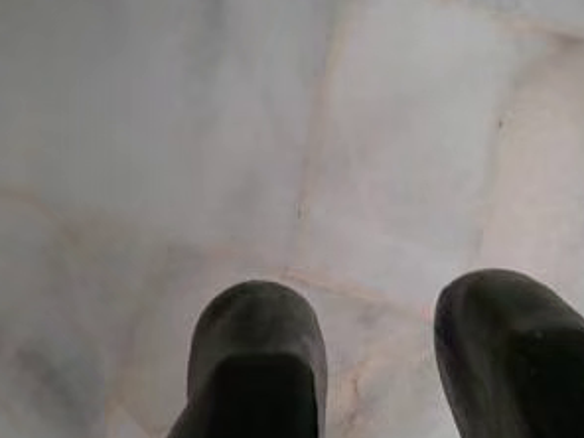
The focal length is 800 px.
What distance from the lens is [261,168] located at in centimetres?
67.6

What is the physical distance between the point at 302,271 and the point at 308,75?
165 millimetres

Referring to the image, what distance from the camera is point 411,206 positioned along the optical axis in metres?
0.657

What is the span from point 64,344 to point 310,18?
346 mm

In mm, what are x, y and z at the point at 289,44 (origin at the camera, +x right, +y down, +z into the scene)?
(-2, -147, 691)

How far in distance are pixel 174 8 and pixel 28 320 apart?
11.68 inches

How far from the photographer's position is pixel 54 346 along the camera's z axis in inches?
26.35

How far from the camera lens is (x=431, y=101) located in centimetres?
66.9

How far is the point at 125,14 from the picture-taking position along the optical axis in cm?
71.3

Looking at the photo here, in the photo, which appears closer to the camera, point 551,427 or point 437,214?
point 551,427

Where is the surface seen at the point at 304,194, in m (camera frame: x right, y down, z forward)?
(0.011, -0.020, 0.668)

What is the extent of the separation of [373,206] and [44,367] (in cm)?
30.9

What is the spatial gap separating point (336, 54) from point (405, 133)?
0.294 feet

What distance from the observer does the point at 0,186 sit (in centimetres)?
69.8

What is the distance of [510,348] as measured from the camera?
0.078 metres

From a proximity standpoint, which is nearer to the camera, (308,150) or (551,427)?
(551,427)

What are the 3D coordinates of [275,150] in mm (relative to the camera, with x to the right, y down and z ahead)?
(-13, -56, 677)

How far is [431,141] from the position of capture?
0.663 m

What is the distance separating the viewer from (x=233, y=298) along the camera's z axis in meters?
0.106

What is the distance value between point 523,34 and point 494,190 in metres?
0.132
